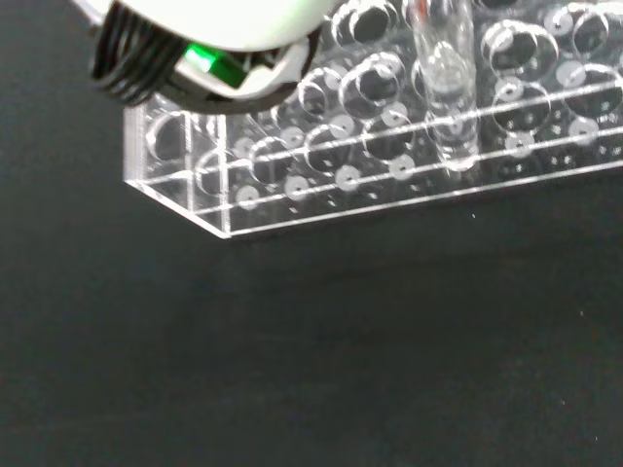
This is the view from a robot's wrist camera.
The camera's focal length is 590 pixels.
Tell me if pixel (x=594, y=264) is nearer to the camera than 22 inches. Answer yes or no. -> yes
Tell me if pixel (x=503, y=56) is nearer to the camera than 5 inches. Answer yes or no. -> no
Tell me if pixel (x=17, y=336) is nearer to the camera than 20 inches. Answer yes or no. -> yes
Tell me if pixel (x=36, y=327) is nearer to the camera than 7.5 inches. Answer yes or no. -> no
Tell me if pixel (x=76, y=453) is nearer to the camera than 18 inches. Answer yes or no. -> yes
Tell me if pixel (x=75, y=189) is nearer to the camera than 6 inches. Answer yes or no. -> no
